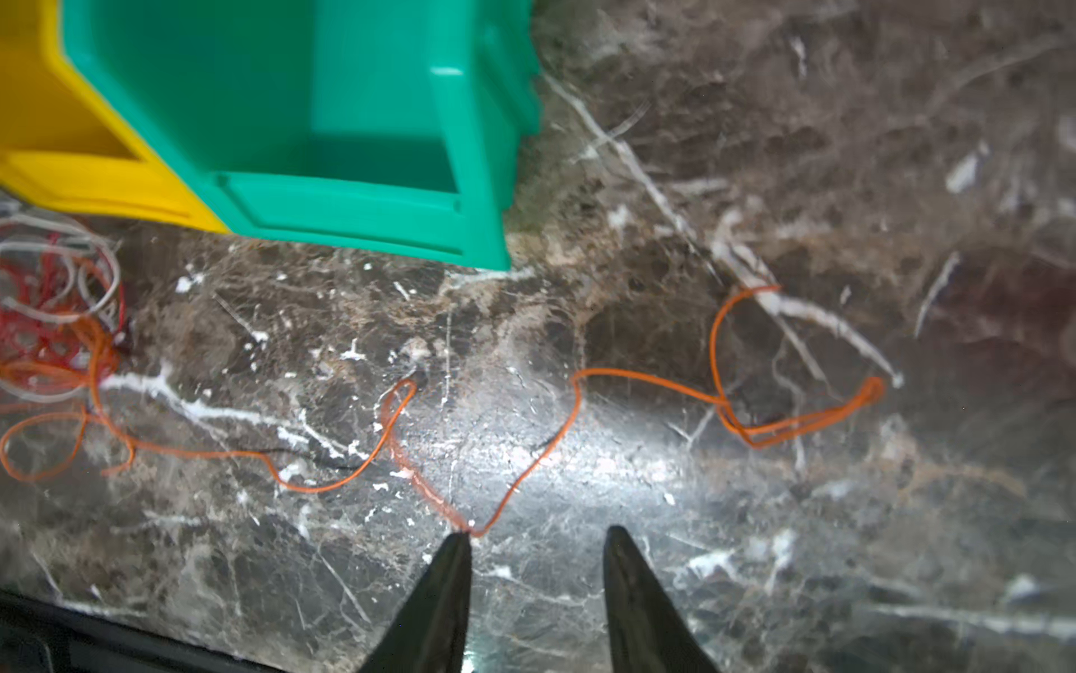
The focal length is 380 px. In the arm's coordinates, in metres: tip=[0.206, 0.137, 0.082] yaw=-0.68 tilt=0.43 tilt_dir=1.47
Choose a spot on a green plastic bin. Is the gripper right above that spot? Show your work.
Green plastic bin: at (338, 120)
Where the gripper would land: (579, 437)
Gap right in the image ≈ -0.111 m
Gap up in the image ≈ 0.130 m
Image right, in the arm's axes = (cos(yaw), sin(yaw)) = (cos(-0.68), sin(-0.68)) = (0.778, -0.629)
Image up, in the arm's axes = (-sin(yaw), cos(yaw)) = (0.629, 0.778)
Move = gap right * image right + gap up * image up = -0.111 * (0.778, -0.629) + 0.130 * (0.629, 0.778) = (-0.005, 0.171) m
Target = tip + move = (0.206, 0.137) + (-0.005, 0.171) = (0.201, 0.308) m
Distance to move = sqrt((-0.005)^2 + 0.171^2) = 0.171 m
Lined up (within 0.02 m)? 0.171 >= 0.02, so no
